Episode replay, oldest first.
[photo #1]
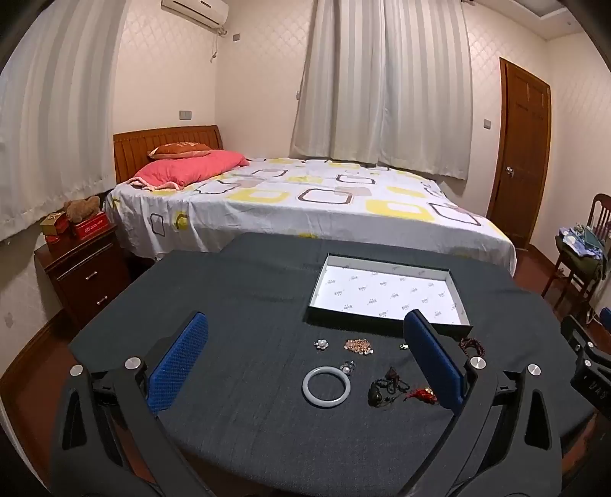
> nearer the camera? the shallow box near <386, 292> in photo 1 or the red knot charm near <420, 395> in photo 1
the red knot charm
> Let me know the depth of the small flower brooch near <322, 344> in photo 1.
0.37 m
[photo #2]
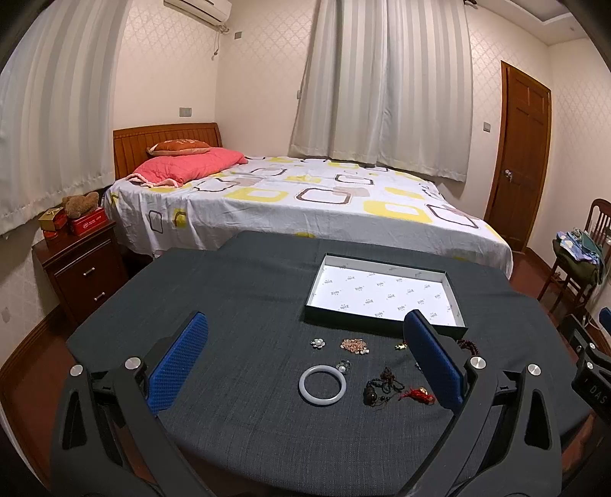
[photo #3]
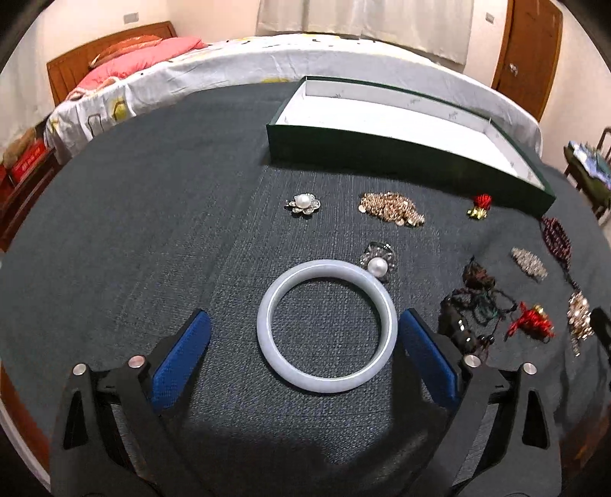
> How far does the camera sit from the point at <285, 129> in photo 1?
2.04 m
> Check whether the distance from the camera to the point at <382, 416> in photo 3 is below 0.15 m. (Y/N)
Y
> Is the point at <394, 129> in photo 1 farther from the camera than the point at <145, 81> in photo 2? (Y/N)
Y
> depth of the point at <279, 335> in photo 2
0.39 m
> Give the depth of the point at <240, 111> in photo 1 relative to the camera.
2.03 m
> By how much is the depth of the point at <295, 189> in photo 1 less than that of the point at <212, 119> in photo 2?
1.01 m
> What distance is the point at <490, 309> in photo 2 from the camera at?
0.44 m
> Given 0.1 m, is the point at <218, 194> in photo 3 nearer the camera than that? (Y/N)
N
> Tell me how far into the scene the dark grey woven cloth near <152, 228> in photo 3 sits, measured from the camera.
0.15 m
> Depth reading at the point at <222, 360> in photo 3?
0.10 m
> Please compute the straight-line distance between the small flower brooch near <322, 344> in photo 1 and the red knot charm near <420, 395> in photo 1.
0.19 m
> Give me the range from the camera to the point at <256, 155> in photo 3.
0.20 m
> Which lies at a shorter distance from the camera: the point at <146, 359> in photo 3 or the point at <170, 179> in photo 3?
the point at <146, 359> in photo 3
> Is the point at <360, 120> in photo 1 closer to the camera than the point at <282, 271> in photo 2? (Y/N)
N
